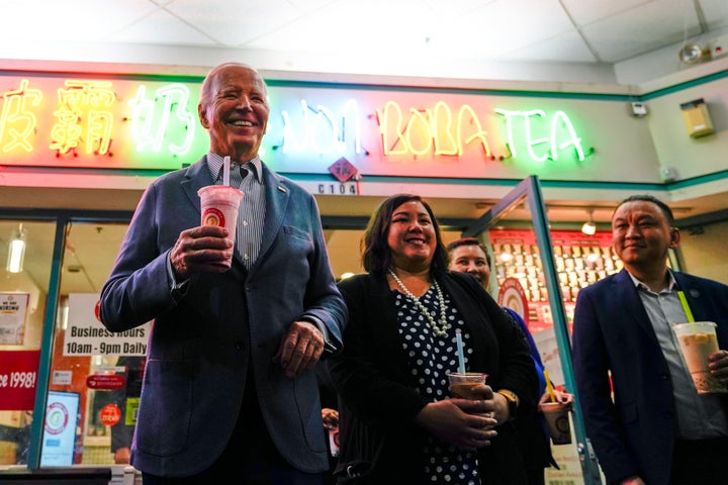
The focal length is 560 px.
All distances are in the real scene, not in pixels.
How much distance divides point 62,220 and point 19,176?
46 centimetres

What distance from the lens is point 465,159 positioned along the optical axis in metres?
4.74

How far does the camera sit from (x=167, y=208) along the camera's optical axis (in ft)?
4.60

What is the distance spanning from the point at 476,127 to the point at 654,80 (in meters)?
1.83

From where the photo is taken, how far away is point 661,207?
99.6 inches

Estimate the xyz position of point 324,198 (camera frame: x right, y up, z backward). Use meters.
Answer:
(-0.31, 0.35, -4.45)

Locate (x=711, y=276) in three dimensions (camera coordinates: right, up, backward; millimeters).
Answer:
(3079, -300, -5008)

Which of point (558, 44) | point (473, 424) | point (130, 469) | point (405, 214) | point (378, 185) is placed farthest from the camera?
point (558, 44)

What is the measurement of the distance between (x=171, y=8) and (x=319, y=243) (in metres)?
3.92

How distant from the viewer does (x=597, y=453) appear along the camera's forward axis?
2180 millimetres

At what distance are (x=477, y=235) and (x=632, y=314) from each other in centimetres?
254

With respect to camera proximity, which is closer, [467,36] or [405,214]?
[405,214]

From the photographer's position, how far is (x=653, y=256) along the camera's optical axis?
242 centimetres

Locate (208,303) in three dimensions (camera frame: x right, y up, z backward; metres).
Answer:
(-0.36, -0.14, -1.30)

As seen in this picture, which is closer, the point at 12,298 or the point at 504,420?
the point at 504,420

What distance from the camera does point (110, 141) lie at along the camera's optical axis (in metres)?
4.34

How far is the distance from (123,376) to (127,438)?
0.44 meters

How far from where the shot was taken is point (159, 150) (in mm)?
4383

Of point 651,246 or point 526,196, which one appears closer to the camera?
point 651,246

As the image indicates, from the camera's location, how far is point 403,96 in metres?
4.87

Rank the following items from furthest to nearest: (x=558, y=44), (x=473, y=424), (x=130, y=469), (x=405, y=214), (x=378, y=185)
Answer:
1. (x=558, y=44)
2. (x=378, y=185)
3. (x=130, y=469)
4. (x=405, y=214)
5. (x=473, y=424)

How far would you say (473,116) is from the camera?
4887 millimetres

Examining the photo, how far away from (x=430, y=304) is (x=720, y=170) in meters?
3.96
